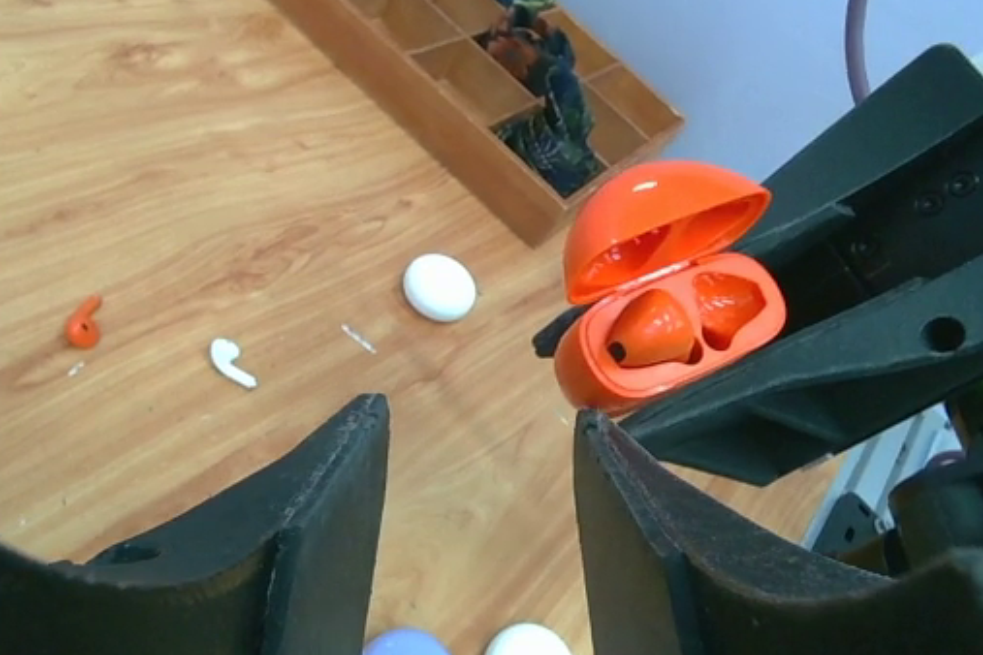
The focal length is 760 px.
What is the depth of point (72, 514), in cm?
33.4
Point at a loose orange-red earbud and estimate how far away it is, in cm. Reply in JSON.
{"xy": [82, 322], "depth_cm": 37.9}
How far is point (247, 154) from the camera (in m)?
0.51
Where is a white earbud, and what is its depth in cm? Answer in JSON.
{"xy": [223, 361], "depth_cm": 40.8}
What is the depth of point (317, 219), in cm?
50.7
